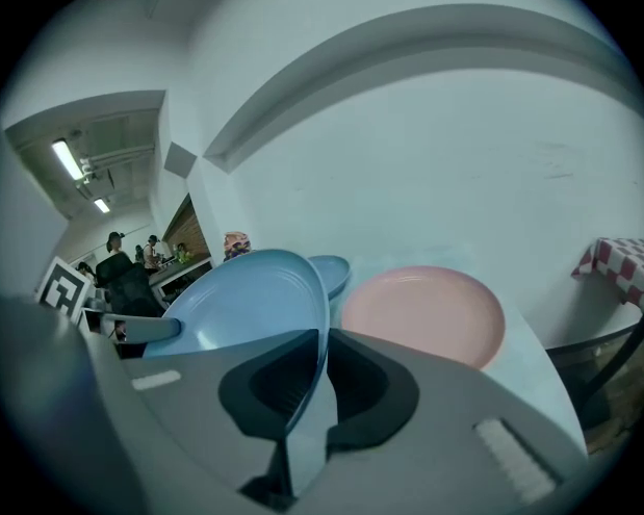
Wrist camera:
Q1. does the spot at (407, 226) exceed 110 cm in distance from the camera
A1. nope

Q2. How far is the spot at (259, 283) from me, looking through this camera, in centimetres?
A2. 17.9 cm

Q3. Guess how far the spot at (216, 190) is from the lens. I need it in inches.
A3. 33.6 in

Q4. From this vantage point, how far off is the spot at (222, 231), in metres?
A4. 0.905 m

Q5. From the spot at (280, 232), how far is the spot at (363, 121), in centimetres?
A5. 67.9 cm

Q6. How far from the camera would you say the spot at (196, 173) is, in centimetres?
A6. 80.2 cm

